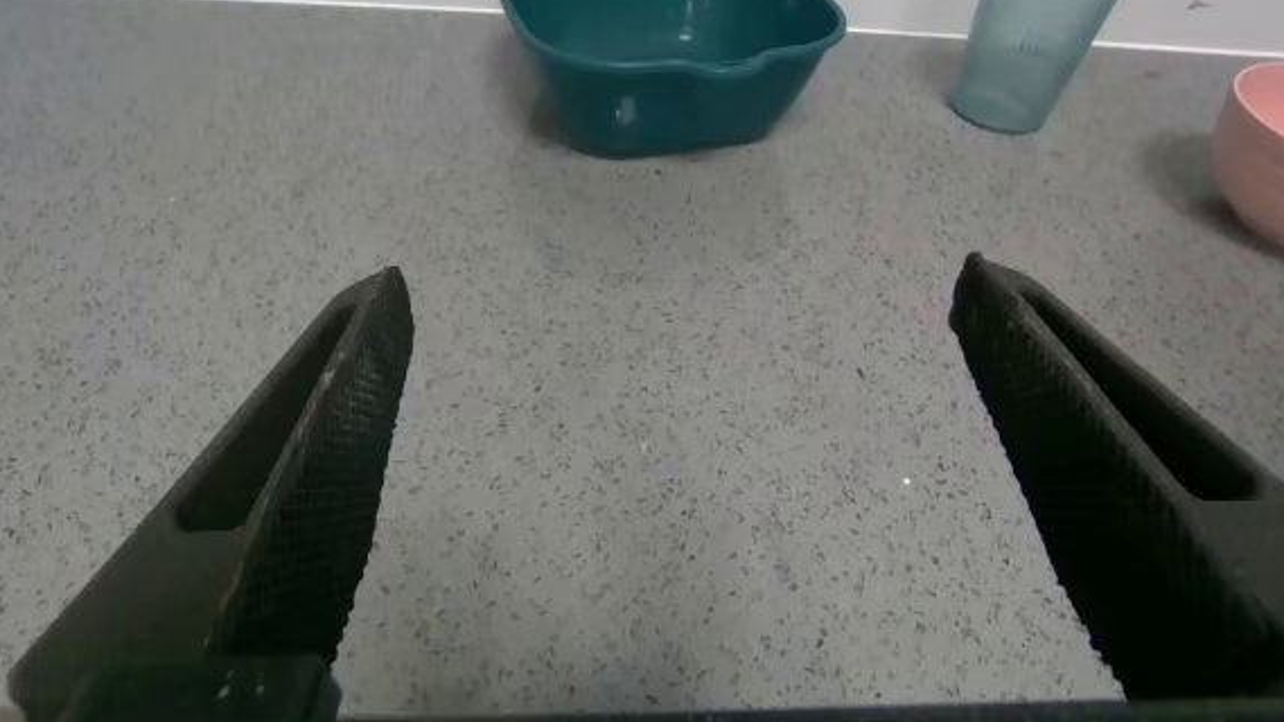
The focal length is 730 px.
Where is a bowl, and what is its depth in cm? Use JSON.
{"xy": [675, 25], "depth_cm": 58.1}
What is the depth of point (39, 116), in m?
0.48
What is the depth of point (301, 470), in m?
0.08
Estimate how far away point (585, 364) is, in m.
0.35
